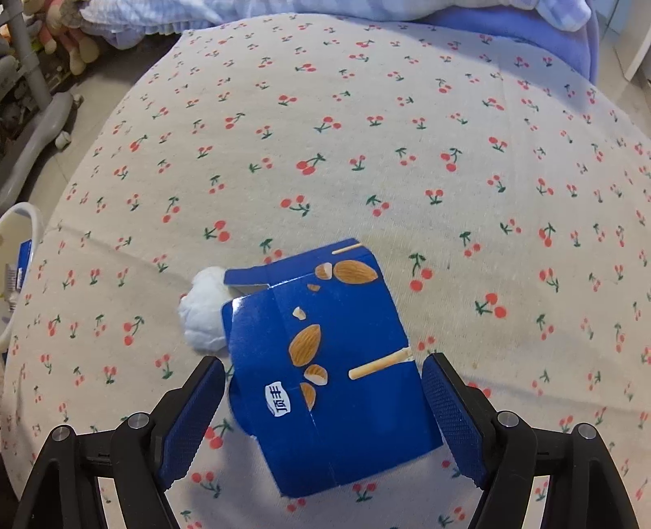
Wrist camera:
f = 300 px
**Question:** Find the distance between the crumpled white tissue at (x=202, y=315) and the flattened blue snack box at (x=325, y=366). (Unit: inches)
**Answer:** 2.3

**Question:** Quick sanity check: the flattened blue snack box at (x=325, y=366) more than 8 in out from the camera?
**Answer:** Nope.

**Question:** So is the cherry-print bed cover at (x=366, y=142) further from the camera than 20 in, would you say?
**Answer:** Nope.

